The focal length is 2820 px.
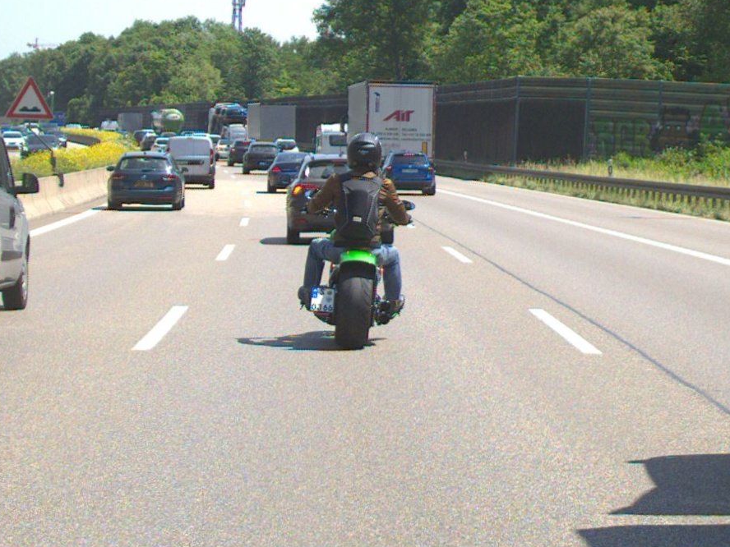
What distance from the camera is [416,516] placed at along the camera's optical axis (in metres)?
11.8

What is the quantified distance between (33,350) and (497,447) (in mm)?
7487

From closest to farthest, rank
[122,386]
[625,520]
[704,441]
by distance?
[625,520] < [704,441] < [122,386]

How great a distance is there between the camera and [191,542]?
1099 cm

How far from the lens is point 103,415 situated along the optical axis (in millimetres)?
16192

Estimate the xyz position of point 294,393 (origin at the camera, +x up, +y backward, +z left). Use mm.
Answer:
(-746, -17682, 440)

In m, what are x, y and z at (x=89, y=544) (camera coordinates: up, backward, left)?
(-1.04, -10.91, 1.06)

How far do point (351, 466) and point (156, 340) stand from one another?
350 inches

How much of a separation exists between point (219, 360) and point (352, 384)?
7.56ft

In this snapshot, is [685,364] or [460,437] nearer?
[460,437]

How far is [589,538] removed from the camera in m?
11.2

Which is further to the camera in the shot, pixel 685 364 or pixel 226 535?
pixel 685 364

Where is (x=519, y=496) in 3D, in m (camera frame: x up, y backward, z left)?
(-0.98, -12.46, -0.68)

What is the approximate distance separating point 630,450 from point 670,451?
20cm

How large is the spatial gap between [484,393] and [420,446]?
3133 millimetres

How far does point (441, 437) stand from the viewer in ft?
49.5

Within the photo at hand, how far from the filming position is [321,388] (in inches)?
714

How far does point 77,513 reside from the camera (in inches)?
466

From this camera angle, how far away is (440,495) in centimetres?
1258

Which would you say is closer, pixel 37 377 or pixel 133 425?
pixel 133 425

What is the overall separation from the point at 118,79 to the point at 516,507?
56.7 m

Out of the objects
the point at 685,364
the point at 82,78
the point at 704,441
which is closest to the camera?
the point at 704,441

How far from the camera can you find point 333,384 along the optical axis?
60.3 ft
